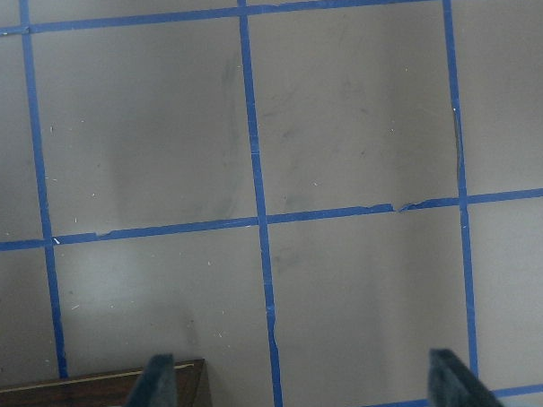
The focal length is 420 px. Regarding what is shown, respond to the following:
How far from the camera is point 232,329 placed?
480mm

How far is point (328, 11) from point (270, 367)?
0.41 meters

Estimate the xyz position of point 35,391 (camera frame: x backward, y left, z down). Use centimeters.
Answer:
(-44.8, 25.9, 20.6)

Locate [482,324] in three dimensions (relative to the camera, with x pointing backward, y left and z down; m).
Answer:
(-0.497, -0.252, 0.145)

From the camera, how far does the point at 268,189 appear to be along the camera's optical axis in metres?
0.48

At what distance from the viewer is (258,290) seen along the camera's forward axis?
0.48 m

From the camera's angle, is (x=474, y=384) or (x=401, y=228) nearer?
(x=474, y=384)

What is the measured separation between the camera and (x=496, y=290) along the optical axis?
19.57 inches

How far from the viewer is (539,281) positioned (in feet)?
1.64

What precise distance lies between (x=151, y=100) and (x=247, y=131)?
11.3 centimetres

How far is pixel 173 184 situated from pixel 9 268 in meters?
0.21

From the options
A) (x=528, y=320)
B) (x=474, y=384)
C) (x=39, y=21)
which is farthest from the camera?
(x=528, y=320)

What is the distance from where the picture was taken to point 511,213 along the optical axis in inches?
19.50

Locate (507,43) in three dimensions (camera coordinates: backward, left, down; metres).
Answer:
(-0.488, -0.274, -0.186)

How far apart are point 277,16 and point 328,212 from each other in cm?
23.0

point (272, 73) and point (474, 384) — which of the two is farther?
point (272, 73)

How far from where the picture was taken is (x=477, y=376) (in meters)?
0.50

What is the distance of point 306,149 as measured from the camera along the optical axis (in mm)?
479

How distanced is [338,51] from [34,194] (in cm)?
37.9

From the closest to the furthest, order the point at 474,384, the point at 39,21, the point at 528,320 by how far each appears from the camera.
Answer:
1. the point at 474,384
2. the point at 39,21
3. the point at 528,320

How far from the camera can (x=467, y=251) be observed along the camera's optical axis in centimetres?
49.3

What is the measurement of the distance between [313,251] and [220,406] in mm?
212
